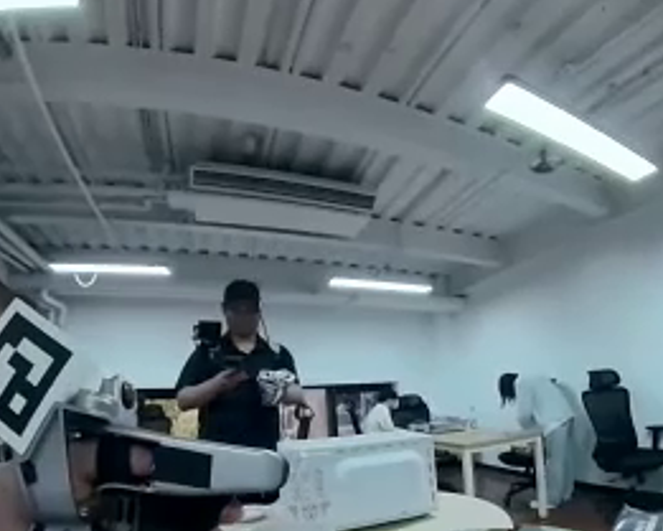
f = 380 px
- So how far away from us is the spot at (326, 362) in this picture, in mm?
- Estimated at 5316 mm.
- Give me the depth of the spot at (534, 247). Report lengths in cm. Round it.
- It's roughly 384 cm from the lens.
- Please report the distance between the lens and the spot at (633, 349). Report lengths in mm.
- Roughly 2456 mm.
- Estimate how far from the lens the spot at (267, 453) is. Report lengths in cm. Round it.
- I'd say 23 cm.
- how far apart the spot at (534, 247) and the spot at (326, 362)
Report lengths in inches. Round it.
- That's roughly 123 in.
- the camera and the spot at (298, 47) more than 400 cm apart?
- no
